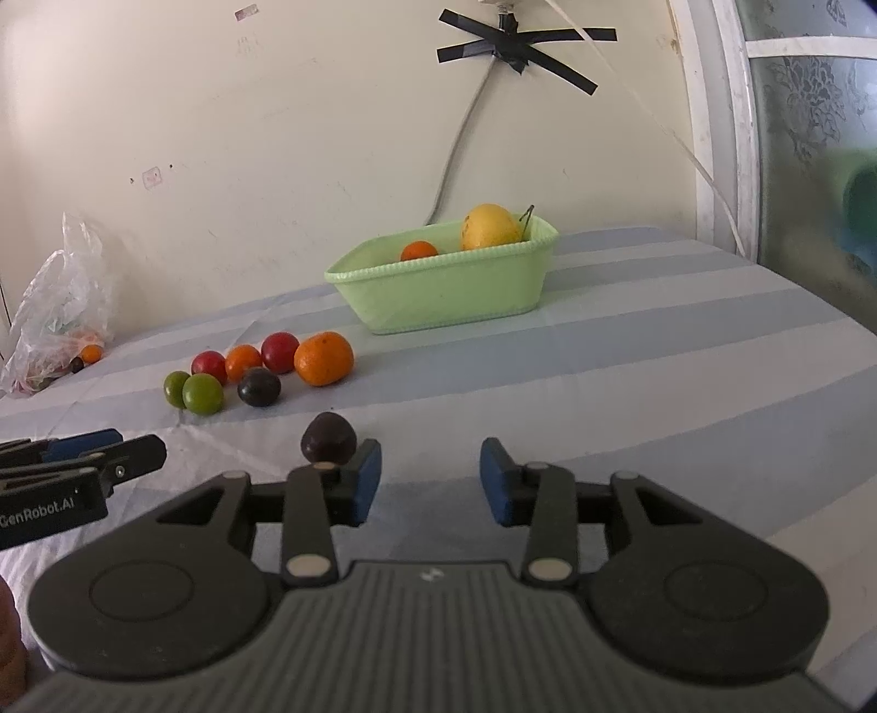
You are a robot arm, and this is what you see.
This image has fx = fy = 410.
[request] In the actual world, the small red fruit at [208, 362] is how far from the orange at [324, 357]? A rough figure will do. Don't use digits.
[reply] Four inches.
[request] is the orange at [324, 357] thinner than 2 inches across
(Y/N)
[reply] Y.
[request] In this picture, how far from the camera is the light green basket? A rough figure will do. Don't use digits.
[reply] Eleven inches.
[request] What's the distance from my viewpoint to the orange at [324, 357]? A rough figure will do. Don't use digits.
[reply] Nine inches.
